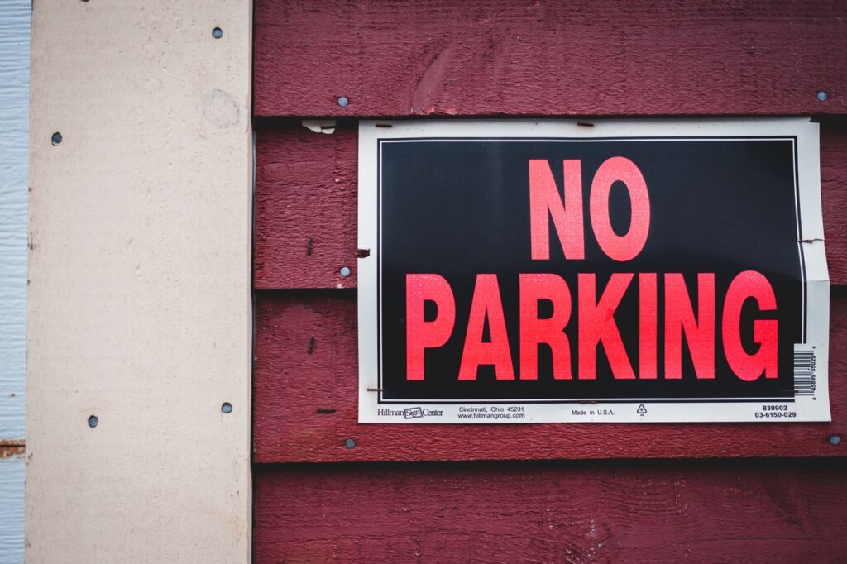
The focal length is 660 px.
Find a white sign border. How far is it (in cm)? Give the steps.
Position in the image: (601, 406)
Opposite edges: (361, 277), (825, 270)
Apparent size = sqrt((825 - 361)**2 + (277 - 270)**2) = 464 px
Physical size ~ 30.6 cm
Distance from the camera = focal length * physical size / apparent size = 660 * 30.6 / 464 = 43.5 cm
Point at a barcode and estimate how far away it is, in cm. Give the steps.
Position in the image: (804, 371)
Opposite edges: (804, 348), (805, 394)
Apparent size = sqrt((805 - 804)**2 + (394 - 348)**2) = 46 px
Physical size ~ 3.1 cm
Distance from the camera = focal length * physical size / apparent size = 660 * 3.1 / 46 = 44.5 cm
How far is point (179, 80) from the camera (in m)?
0.430
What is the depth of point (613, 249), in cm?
43.6
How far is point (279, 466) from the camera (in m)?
0.439
